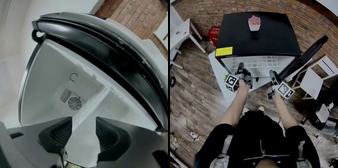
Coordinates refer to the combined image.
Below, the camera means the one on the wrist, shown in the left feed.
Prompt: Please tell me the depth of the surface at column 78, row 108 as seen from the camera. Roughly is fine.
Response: about 32 centimeters

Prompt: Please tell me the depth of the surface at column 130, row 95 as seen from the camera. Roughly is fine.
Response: about 9 centimeters

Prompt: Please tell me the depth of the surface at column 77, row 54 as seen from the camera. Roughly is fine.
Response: about 10 centimeters

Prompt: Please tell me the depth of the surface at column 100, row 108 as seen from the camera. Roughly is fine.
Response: about 30 centimeters

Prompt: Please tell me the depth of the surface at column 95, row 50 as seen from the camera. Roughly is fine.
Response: about 7 centimeters

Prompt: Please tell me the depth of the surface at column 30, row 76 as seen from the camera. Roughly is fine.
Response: about 13 centimeters

